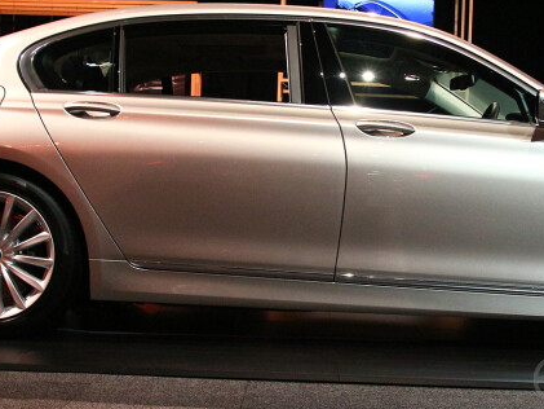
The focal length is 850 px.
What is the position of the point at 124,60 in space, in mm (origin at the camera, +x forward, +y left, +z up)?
(3276, 558, 549)

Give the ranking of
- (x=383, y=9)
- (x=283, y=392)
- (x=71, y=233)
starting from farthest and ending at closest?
(x=383, y=9) → (x=71, y=233) → (x=283, y=392)

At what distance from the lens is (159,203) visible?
10.1ft

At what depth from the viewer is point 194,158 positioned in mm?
3049

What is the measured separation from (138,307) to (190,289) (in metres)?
1.01

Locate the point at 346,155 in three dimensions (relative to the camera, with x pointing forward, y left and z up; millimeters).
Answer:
(2983, -265, 171)

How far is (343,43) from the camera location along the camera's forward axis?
3224 millimetres

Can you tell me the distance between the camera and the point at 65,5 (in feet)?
26.4

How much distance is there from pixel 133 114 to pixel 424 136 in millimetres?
1053

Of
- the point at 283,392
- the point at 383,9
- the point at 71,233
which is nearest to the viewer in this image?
the point at 283,392

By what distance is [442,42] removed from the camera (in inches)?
126

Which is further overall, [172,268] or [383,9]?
[383,9]

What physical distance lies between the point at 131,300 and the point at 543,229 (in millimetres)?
1498

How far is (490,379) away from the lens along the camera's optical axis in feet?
9.01

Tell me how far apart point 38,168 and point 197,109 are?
0.61 metres

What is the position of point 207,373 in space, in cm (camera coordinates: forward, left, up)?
(279, 21, -54)

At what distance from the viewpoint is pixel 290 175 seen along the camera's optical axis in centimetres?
300

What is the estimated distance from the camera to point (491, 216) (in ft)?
9.68

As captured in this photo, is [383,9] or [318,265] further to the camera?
[383,9]

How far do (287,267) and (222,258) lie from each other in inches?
9.1

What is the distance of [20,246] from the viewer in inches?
125

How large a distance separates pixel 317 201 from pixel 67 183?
2.97 ft
